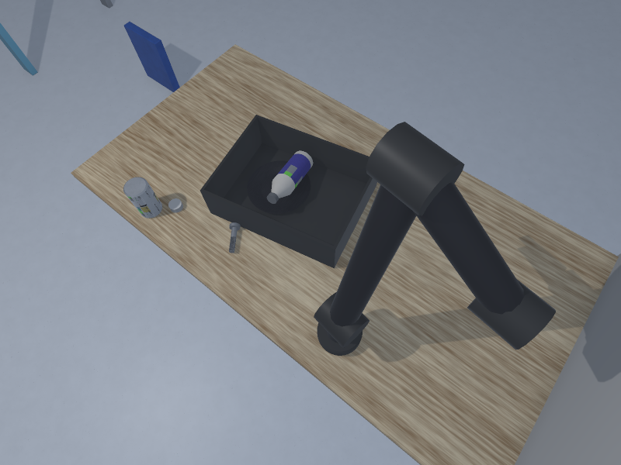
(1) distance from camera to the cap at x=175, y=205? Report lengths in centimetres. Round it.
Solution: 119 cm
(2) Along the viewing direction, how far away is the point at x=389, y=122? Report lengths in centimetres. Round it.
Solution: 233 cm
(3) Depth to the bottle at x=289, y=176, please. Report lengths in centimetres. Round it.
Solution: 113 cm
